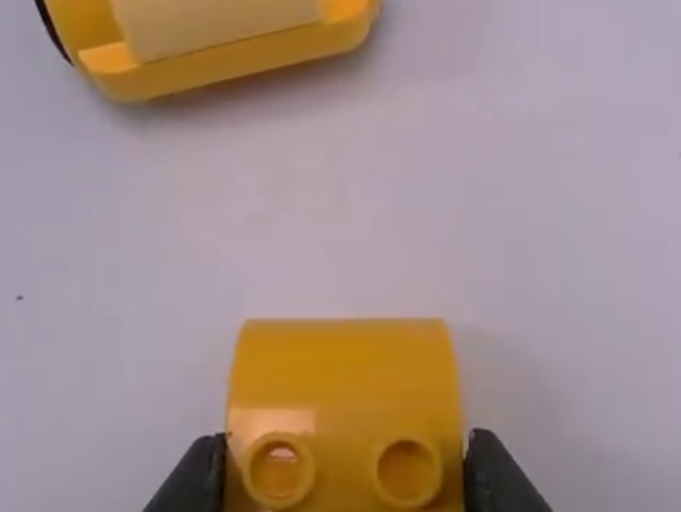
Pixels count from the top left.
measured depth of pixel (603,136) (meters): 0.126
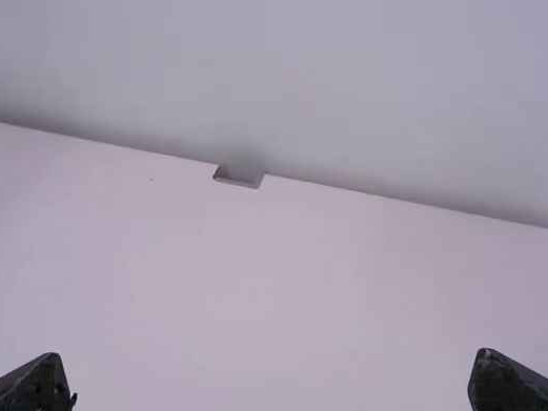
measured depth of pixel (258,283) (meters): 0.438
